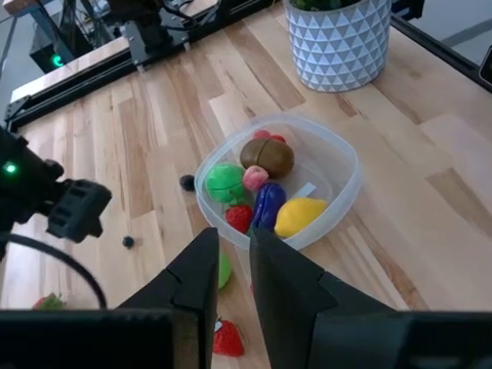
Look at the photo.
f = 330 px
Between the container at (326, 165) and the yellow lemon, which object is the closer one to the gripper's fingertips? The yellow lemon
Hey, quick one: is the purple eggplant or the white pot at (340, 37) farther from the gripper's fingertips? The white pot
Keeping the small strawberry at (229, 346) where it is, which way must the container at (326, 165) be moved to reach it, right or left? Left
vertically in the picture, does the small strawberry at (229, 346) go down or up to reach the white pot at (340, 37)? Up
